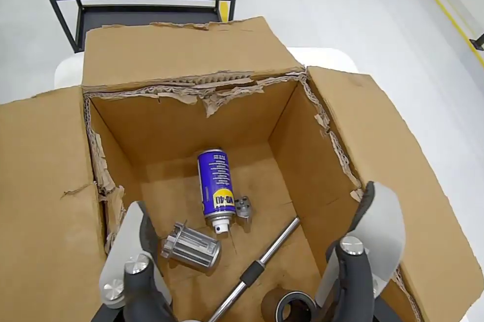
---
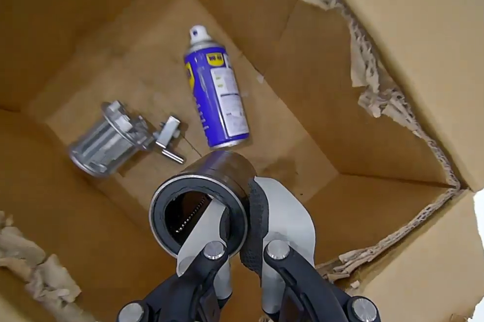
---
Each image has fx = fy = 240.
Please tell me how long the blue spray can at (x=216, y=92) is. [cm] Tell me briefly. At its longest, the blue spray can at (x=216, y=92) measures roughly 12.2 cm.
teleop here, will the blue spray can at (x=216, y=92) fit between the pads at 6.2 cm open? Yep.
